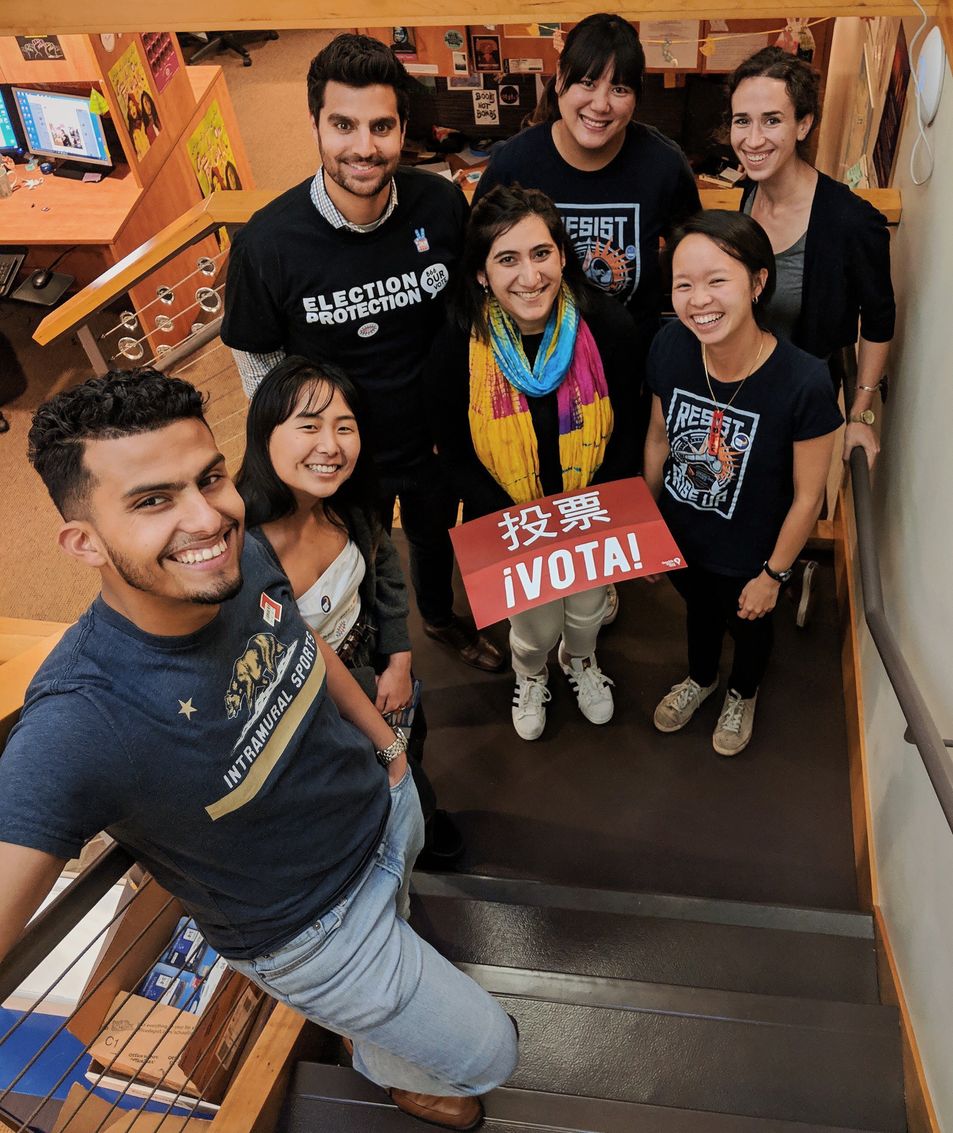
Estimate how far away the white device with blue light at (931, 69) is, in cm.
206.2
